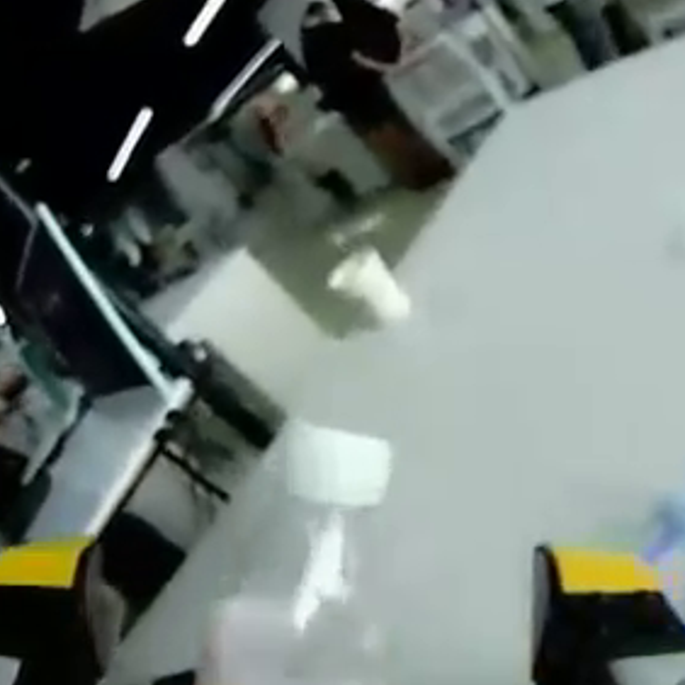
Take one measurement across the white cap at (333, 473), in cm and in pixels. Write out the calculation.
Physical size ≈ 1.9 cm
Opposite edges: (327, 504), (342, 430)
Apparent size = √((342 − 327)² + (504 − 430)²) = 76 px
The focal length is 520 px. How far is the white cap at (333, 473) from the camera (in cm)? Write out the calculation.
Depth = focal length × physical size / apparent size = 520 × 1.9 / 76 = 13.0 cm
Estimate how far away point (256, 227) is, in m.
4.87
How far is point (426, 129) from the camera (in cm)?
277.5
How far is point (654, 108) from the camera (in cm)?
54.0
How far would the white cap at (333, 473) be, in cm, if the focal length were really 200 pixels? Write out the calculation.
Depth = focal length × physical size / apparent size = 200 × 1.9 / 76 = 5.0 cm
